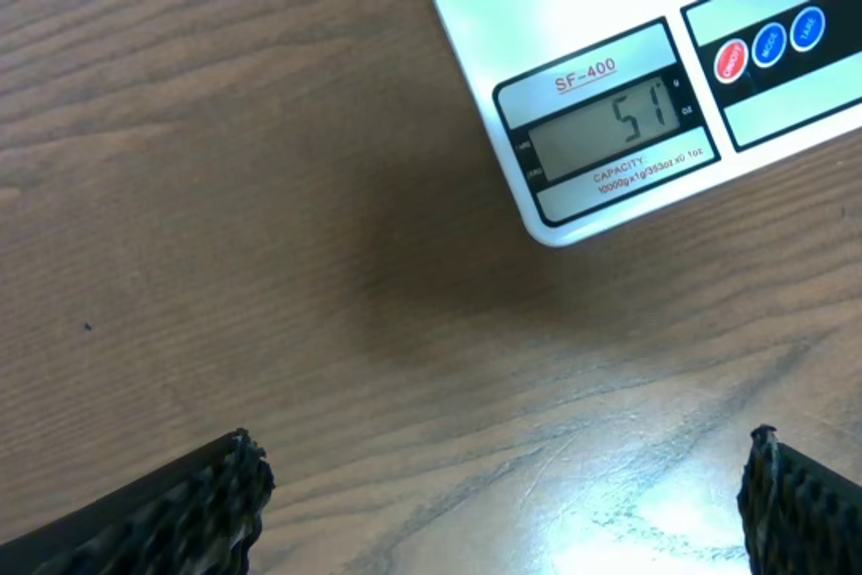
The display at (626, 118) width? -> Probably around 2.1 cm.
